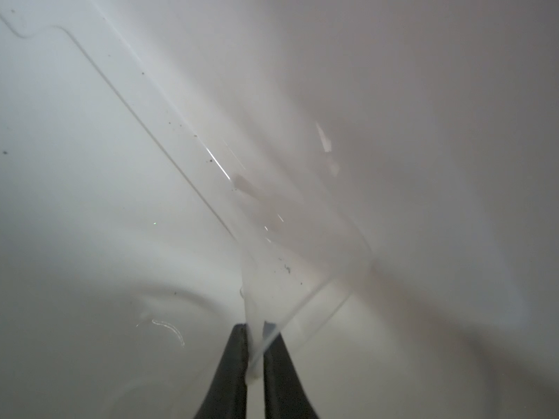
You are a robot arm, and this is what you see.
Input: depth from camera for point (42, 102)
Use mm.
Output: about 112 millimeters
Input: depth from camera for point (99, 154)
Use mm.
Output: about 124 millimeters
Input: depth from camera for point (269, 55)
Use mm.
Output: about 164 millimeters
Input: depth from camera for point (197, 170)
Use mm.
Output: about 147 millimeters
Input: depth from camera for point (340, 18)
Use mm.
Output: about 186 millimeters
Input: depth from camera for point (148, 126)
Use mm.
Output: about 134 millimeters
